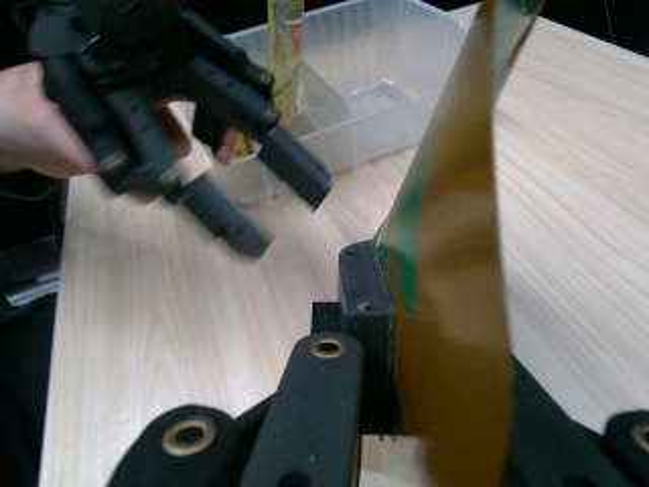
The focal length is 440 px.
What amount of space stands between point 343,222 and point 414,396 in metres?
0.275

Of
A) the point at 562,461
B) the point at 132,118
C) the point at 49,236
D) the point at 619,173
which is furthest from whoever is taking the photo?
the point at 49,236

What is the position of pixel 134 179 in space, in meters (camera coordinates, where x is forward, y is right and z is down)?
(0.179, -0.077, -0.026)

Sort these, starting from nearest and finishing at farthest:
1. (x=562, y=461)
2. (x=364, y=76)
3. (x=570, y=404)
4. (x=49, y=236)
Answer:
(x=562, y=461) < (x=570, y=404) < (x=364, y=76) < (x=49, y=236)

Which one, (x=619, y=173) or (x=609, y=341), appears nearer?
(x=609, y=341)

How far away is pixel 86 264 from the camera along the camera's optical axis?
13.98 inches

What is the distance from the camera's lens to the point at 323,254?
0.321 m

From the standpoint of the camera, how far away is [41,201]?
1101mm

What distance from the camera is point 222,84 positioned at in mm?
211

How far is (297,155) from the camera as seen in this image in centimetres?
20.8

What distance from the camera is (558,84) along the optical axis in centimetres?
44.3

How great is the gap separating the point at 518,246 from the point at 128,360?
0.267 metres

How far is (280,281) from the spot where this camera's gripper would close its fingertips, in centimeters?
20.2

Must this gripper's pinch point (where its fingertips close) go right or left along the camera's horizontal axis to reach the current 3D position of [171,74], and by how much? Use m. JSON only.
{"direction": "left", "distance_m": 0.084}

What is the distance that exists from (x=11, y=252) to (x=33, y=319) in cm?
99.5

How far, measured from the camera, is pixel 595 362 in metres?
0.233

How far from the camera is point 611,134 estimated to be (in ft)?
1.218

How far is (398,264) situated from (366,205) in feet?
0.899

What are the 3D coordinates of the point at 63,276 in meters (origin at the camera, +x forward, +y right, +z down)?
(0.349, -0.205, 0.026)

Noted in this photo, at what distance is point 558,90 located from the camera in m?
0.435

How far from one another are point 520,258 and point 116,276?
11.56 inches

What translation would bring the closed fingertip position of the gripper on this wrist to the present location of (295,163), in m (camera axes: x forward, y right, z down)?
(0.097, -0.025, -0.044)

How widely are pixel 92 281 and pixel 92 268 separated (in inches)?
0.57

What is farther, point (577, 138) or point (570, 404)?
point (577, 138)

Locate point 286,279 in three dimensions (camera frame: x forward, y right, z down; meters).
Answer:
(0.309, -0.026, 0.025)

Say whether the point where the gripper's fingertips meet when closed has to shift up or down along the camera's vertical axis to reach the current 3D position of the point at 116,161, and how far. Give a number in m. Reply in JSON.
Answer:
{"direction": "up", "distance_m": 0.039}
